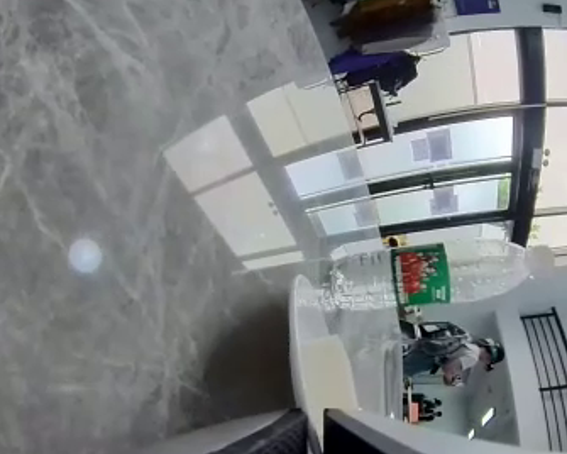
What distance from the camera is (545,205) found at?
2.74m

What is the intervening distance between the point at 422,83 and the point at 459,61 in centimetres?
51.1

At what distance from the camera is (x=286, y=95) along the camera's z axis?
0.26 meters

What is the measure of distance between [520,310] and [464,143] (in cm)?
350.5

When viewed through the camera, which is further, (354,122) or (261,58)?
(354,122)

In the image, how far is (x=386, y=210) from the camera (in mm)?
3752

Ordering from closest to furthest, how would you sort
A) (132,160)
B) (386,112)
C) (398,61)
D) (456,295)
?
1. (132,160)
2. (456,295)
3. (398,61)
4. (386,112)

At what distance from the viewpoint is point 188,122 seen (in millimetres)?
132

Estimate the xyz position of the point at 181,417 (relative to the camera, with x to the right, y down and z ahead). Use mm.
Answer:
(-46, 77, 86)

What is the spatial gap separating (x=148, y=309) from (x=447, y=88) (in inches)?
141.73

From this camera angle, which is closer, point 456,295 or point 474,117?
point 456,295

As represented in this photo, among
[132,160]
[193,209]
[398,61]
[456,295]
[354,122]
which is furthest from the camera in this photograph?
[354,122]

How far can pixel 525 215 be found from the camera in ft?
9.55

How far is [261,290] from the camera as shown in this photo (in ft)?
0.52

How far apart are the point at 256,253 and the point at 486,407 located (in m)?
5.82

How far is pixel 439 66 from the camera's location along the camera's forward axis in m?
2.48

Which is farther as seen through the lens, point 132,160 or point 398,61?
point 398,61

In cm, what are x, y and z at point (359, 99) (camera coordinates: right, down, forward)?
(84.7, -152.5, 284.9)

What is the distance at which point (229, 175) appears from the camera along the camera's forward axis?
0.15m

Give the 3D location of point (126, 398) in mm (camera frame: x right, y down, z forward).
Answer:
(-58, 58, 71)

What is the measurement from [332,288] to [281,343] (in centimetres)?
10.7

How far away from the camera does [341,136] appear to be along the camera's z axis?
44.8 centimetres

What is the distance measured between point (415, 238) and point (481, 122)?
1.97 m
